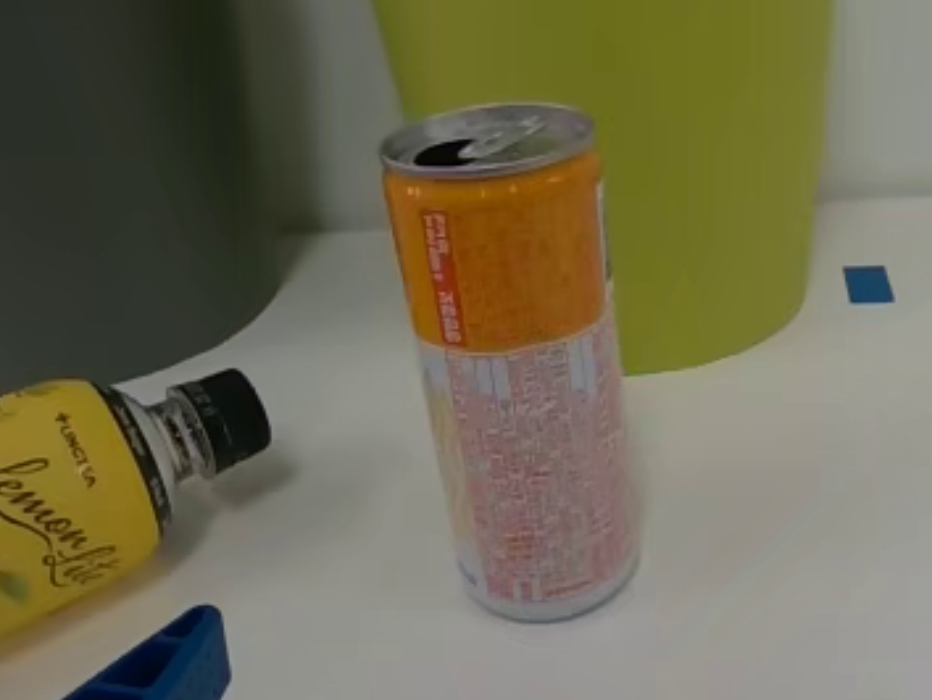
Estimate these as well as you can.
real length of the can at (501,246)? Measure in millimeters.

138 millimeters

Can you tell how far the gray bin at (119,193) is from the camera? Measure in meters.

0.413 meters

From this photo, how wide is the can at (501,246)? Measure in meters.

0.049 meters

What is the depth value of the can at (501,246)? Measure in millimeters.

230 millimeters

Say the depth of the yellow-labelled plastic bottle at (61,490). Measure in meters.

0.283 meters

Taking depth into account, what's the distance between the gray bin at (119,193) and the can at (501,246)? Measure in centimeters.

25.4 centimeters

